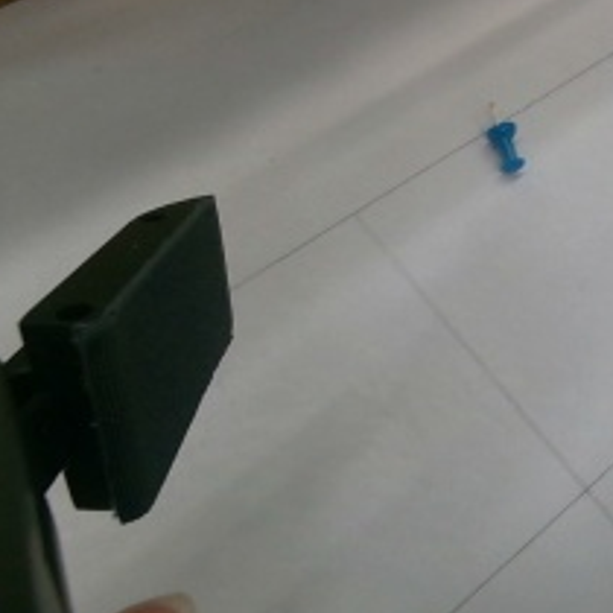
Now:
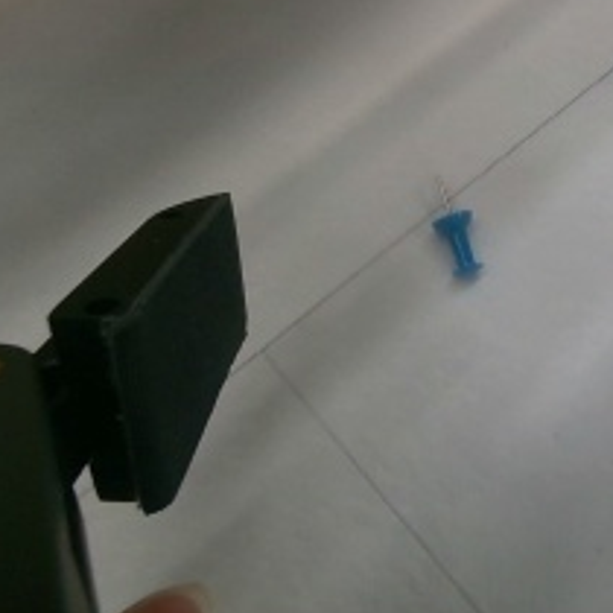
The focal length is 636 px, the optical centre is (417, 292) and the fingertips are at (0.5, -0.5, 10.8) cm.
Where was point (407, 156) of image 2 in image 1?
[466, 92]
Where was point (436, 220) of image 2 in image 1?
[489, 130]
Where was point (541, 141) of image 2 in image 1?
[566, 92]
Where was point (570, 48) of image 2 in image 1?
[589, 32]
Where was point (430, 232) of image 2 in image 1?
[484, 142]
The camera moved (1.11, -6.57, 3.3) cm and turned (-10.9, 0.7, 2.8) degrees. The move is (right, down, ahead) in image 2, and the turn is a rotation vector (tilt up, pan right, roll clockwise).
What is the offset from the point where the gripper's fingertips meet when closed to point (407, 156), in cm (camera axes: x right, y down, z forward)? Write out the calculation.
Same point in image 1: (466, 92)
Lens distortion: small
Corrected for the turn = (466, 92) rotated by (10.9, -0.7, -2.8) degrees = (448, -53)
Disparity in y = -53 - 156 = -209 px
Pixels from centre = -53 - 292 = -345 px
Depth = (focal length * move down - pixels from centre * move ahead) / disparity = (636 * (-6.57) - (-345) * 3.3) / (-209) = (-4178.52 - (-1138.5)) / (-209) = -3040.02 / (-209) = 14.5 cm
Right of the camera = (x - centre x) * depth / focal length = (407 - 417) * 14.5 / 636 = -0.2 cm
Down from the camera = (y - centre y) * depth / focal length = (156 - 292) * 14.5 / 636 = -3.1 cm
Offset = (right, down, depth) - fingertips = (-0.2, -3.1, 14.5) - (0.5, -0.5, 10.8) = (-0.7, -2.6, 3.7) cm
Between the fingers? no
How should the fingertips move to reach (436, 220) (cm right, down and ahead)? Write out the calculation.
Same point in image 1: (489, 130)
Lens distortion: small
Corrected for the turn = (489, 130) rotated by (10.9, -0.7, -2.8) degrees = (474, -10)
Disparity in y = -10 - 220 = -230 px
Pixels from centre = -10 - 292 = -302 px
Depth = (focal length * move down - pixels from centre * move ahead) / disparity = (636 * (-6.57) - (-302) * 3.3) / (-230) = (-4178.52 - (-996.6)) / (-230) = -3181.92 / (-230) = 13.8 cm
Right of the camera = (x - centre x) * depth / focal length = (436 - 417) * 13.8 / 636 = 0.4 cm
Down from the camera = (y - centre y) * depth / focal length = (220 - 292) * 13.8 / 636 = -1.6 cm
Offset = (right, down, depth) - fingertips = (0.4, -1.6, 13.8) - (0.5, -0.5, 10.8) = (-0.1, -1.1, 3.0) cm
Between the fingers? no
